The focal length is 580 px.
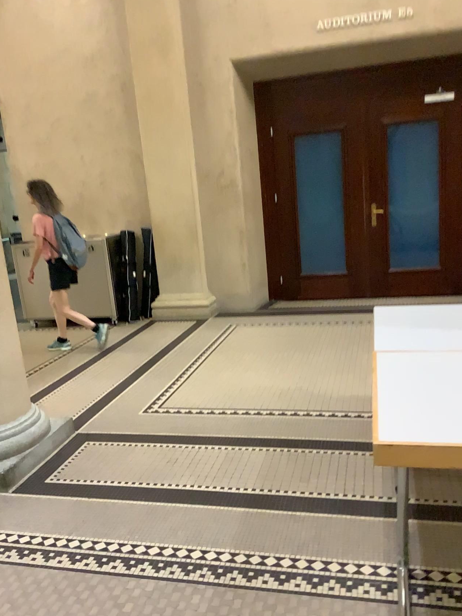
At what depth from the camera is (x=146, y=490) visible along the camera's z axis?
2.91 m

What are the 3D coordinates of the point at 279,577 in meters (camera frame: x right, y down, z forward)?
(0.19, 1.03, 2.20)

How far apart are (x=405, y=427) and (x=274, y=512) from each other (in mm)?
1115

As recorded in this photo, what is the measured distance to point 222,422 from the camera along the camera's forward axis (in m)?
3.72

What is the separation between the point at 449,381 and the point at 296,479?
1152mm

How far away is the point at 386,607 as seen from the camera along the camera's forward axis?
2016 mm

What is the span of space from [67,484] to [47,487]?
0.10 metres

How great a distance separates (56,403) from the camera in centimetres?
420

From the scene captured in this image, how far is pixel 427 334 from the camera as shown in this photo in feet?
8.54

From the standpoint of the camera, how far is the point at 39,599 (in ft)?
7.19

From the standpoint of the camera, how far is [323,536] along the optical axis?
2.43 m

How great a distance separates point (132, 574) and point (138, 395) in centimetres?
207

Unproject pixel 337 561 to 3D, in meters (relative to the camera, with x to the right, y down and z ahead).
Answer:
(0.42, 0.99, 2.27)

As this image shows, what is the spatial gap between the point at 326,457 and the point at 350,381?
1174 mm

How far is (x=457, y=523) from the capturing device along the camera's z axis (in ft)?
7.97

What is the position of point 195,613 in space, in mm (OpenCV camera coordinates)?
(-127, 1090, 2066)

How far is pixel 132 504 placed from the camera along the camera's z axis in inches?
110

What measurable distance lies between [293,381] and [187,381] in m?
0.83
